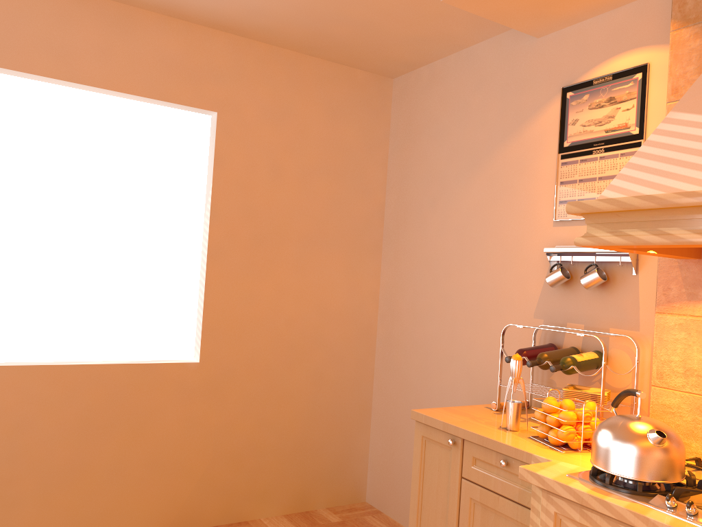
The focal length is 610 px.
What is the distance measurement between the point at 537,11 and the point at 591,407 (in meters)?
1.66

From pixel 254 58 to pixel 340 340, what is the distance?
1.72 metres

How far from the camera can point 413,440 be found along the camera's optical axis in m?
3.49

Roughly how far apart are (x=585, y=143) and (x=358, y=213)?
5.02 feet

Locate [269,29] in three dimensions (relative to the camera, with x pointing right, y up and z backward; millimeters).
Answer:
(-437, 1249, -3244)

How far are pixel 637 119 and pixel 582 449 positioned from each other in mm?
1302

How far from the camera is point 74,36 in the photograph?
293cm

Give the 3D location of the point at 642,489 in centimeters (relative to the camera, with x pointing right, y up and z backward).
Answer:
(79, -61, -166)

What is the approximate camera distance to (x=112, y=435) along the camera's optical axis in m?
3.05

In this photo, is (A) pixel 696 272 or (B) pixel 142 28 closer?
(A) pixel 696 272

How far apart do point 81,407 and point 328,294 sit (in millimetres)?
1473

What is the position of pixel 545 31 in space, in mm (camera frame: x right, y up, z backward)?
(899, 1070, -2813)

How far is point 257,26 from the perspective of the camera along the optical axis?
3.22 metres

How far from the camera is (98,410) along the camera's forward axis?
301 cm

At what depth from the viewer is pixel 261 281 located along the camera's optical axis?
346cm

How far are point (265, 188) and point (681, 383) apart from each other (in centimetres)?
229

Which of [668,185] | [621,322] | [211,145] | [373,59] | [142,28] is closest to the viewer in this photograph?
[668,185]

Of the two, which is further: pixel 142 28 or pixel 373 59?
pixel 373 59

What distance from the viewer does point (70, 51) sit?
115 inches

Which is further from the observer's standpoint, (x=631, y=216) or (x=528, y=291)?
(x=528, y=291)

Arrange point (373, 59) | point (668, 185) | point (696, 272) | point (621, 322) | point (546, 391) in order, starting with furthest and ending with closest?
point (373, 59) → point (546, 391) → point (621, 322) → point (696, 272) → point (668, 185)

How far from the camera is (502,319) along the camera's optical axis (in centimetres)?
296

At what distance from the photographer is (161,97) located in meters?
3.15
